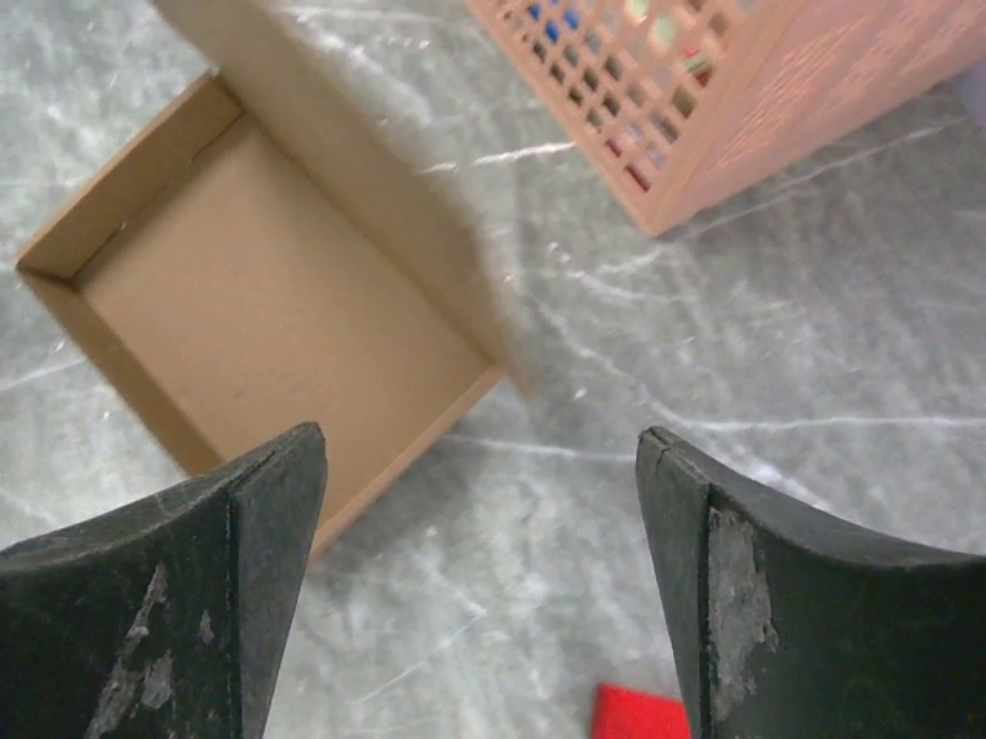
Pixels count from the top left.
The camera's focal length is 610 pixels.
The arm's lateral step to align the jaws with the red block is 2.3 in to the right.
Compared with the jaws, the plain brown cardboard paper box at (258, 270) is off to the left.
The fingertips would draw even with the plain brown cardboard paper box after a forward move of 6.1 in.
